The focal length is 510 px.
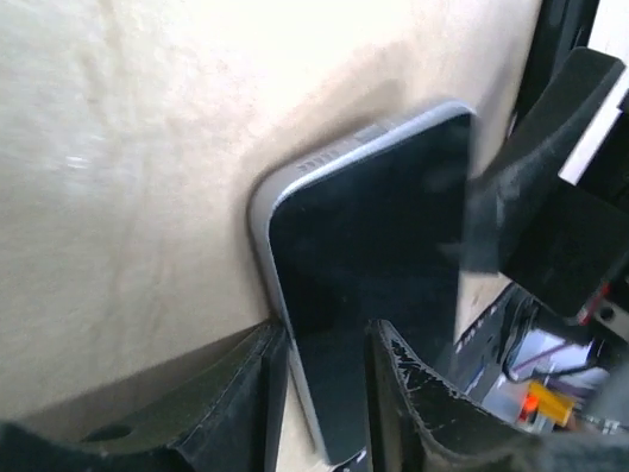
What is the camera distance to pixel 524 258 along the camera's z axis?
0.216 m

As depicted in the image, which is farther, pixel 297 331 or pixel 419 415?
pixel 297 331

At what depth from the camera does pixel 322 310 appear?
0.152 meters

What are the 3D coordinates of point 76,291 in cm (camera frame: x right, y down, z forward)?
(-4.2, 1.0, 9.4)

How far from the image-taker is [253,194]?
0.124 meters

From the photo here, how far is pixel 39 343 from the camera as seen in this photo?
3.62 inches

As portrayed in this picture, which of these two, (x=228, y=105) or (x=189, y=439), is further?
(x=228, y=105)

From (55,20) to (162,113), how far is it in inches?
0.92

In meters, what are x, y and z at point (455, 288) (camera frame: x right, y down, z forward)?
(0.057, 0.021, 0.203)

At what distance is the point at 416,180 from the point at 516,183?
2.25 inches

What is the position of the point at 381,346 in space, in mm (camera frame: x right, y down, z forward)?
(16, 26, 117)

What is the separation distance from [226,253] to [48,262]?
4.2 cm

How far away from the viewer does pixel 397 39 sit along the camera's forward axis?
5.93 inches

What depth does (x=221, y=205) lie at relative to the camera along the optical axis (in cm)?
11.6

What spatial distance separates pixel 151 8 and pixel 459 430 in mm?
82

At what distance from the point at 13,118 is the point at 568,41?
278 millimetres

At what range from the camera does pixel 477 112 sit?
224 mm

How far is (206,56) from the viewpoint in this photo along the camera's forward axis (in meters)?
0.099

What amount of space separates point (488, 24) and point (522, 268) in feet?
0.335

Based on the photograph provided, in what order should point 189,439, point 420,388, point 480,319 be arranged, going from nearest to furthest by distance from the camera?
1. point 189,439
2. point 420,388
3. point 480,319

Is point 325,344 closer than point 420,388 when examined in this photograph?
No

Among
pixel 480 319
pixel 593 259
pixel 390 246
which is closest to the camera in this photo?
pixel 390 246

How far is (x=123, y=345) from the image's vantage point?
0.107 m
